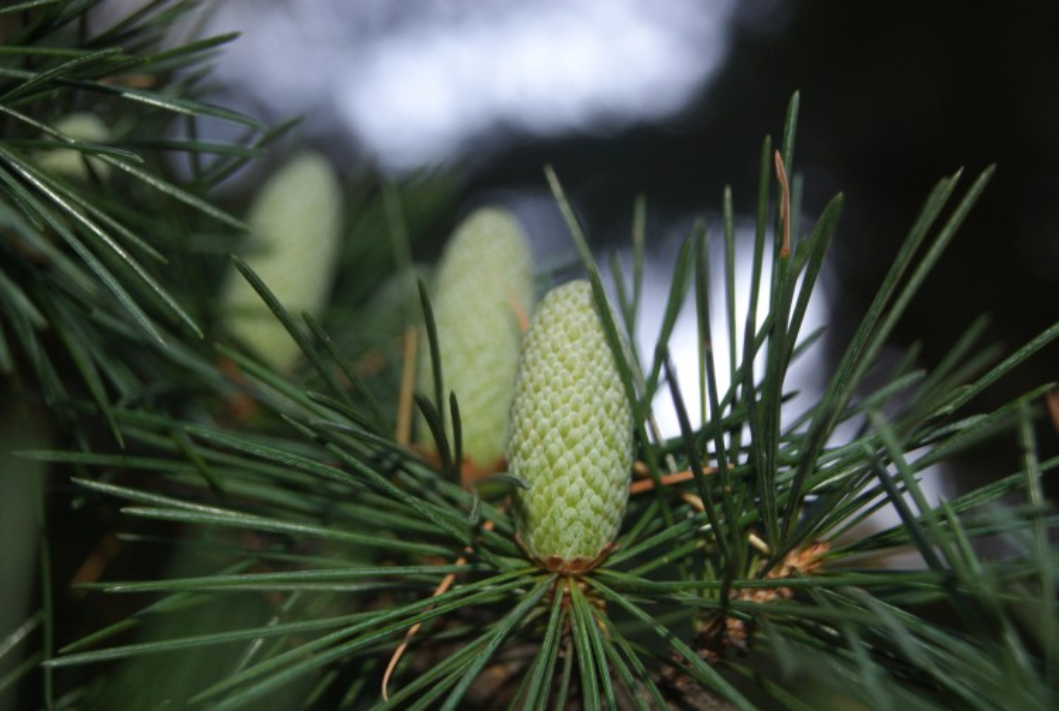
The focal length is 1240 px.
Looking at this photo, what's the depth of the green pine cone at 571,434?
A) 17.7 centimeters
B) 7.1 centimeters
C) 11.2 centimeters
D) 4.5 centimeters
A
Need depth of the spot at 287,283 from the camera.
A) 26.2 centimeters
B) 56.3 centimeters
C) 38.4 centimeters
A
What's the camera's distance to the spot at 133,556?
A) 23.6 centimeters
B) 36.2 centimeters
A
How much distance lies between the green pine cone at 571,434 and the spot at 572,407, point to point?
0.4 centimeters.
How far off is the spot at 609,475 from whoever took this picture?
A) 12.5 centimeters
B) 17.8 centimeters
B
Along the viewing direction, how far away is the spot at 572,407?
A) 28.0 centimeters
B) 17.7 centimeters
B
